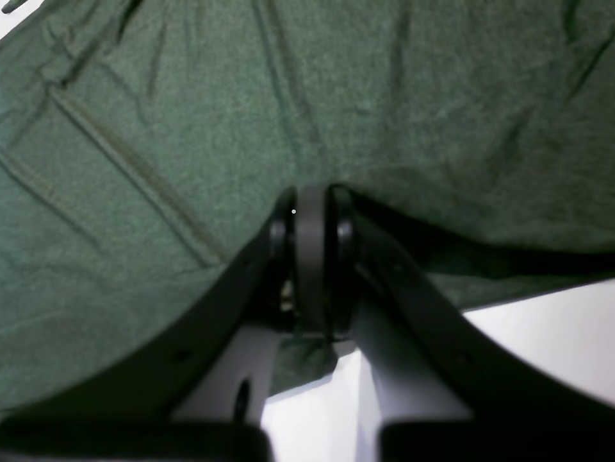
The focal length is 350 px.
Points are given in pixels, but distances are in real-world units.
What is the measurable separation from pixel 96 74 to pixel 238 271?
1.177 feet

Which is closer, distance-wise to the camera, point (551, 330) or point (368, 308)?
point (368, 308)

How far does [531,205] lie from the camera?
5.39 inches

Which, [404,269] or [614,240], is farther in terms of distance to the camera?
[614,240]

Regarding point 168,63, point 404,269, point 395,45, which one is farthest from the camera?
point 168,63

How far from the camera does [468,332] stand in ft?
0.200

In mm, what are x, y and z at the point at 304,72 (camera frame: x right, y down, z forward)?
(-1, -102, 229)

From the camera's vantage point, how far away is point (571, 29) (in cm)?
16.2

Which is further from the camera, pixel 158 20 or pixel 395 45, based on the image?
pixel 158 20

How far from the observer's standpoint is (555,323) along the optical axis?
135mm

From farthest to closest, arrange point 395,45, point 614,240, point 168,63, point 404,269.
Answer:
point 168,63 → point 395,45 → point 614,240 → point 404,269

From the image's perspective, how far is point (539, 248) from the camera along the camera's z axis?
0.129m

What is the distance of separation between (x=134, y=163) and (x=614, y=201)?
0.301m

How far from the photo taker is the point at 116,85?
0.330 metres

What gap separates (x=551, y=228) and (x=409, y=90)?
10.8 centimetres

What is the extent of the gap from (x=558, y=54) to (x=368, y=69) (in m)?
0.099

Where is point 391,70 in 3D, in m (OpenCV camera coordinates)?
(0.050, -0.094, 0.201)

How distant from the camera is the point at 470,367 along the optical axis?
53 mm

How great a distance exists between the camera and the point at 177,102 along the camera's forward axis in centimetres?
28.2

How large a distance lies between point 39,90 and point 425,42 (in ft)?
1.301

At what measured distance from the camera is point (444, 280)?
146mm

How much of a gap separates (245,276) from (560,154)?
0.152m

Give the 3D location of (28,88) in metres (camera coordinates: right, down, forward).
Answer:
(-0.297, -0.153, 0.405)
